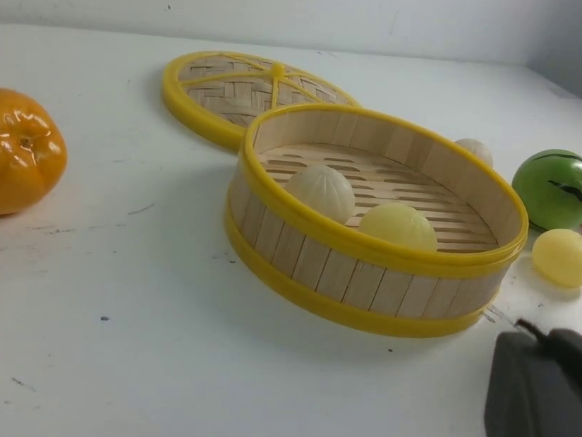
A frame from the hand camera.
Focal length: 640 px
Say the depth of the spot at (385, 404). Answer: roughly 37.3 centimeters
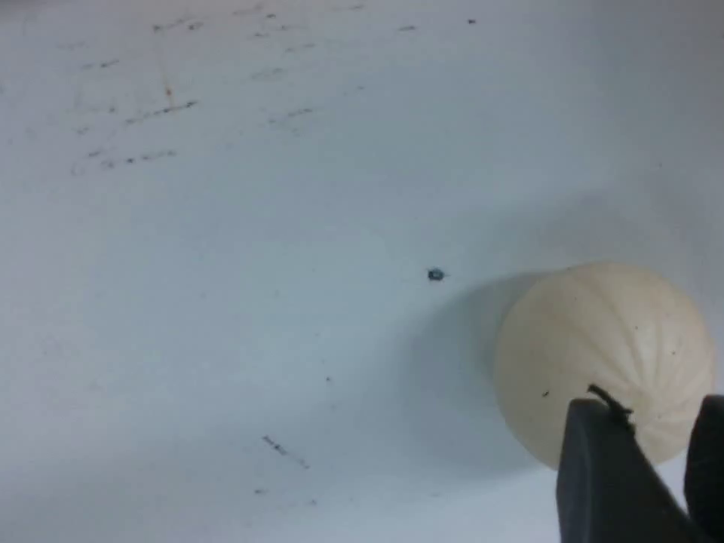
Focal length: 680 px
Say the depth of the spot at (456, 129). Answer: roughly 17.5 centimeters
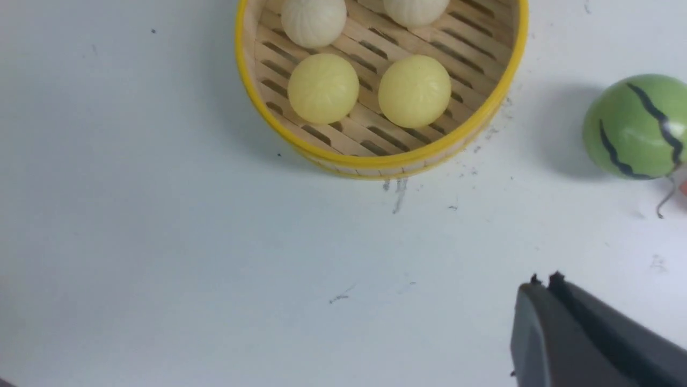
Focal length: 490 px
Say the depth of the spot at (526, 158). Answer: roughly 41.1 centimeters
